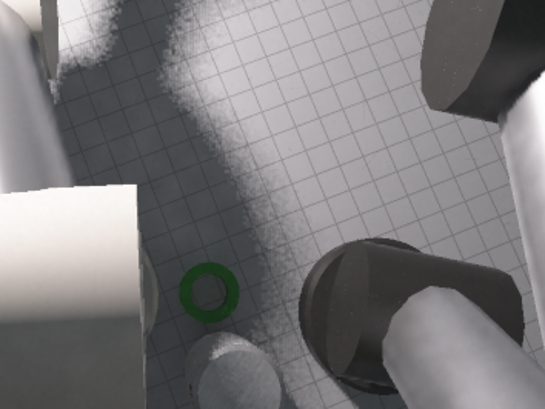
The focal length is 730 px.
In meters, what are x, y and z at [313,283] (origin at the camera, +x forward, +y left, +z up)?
(0.627, -0.033, -0.065)

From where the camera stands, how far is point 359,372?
20.44 inches

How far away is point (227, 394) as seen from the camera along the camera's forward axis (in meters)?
0.519

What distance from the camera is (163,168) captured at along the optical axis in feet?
2.124

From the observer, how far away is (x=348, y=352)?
0.519 m

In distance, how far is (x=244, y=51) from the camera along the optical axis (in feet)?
2.199

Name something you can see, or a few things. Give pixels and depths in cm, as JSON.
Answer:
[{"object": "can", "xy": [234, 386], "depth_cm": 52.0}]

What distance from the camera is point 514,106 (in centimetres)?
33.4

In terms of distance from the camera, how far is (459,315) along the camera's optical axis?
46.4cm

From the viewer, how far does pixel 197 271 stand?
625 mm

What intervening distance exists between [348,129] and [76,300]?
1.426ft

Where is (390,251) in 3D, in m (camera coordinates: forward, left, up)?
(0.532, -0.081, -0.032)
